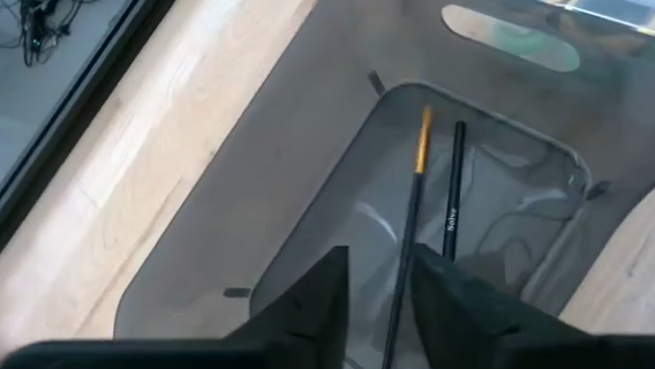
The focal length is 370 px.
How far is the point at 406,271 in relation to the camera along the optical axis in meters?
0.199

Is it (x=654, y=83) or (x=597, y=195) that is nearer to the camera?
(x=654, y=83)

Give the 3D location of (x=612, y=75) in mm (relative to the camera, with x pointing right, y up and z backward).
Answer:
(101, 39, -128)

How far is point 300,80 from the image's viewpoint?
0.171 m

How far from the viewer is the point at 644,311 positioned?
158 mm

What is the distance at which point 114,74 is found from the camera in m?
0.321

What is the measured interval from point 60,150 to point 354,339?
29.0cm

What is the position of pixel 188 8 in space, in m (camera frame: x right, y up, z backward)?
(-0.115, 0.146, -0.316)

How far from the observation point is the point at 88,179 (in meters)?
0.310

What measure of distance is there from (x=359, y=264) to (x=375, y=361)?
51 mm

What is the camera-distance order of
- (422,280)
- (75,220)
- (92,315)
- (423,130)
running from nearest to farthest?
(422,280)
(423,130)
(92,315)
(75,220)

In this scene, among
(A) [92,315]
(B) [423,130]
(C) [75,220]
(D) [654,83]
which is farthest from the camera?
(C) [75,220]

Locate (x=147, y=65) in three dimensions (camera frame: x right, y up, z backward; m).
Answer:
(-0.150, 0.100, -0.318)

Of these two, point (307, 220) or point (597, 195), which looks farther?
point (307, 220)

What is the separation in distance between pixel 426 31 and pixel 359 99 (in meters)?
0.055

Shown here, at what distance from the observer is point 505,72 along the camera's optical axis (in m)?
0.166

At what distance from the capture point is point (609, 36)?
4.61 inches

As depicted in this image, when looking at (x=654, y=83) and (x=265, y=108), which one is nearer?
(x=654, y=83)

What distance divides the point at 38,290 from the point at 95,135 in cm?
13.0

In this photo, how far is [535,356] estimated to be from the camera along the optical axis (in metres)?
0.046

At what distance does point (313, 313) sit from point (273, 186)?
0.137m

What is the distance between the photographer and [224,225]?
0.184m

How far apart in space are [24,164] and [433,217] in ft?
1.095
